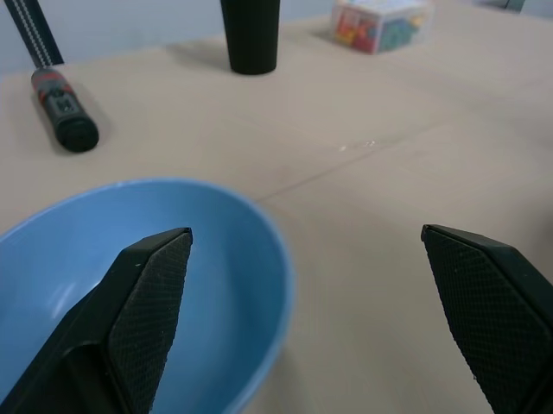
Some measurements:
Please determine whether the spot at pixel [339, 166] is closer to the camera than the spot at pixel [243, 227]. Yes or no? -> No.
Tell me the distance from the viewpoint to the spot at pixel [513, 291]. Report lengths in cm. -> 6
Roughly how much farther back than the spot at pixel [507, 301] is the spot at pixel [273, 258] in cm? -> 9
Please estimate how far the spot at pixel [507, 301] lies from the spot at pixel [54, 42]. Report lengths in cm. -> 84
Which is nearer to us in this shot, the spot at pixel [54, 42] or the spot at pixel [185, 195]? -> spot at pixel [185, 195]
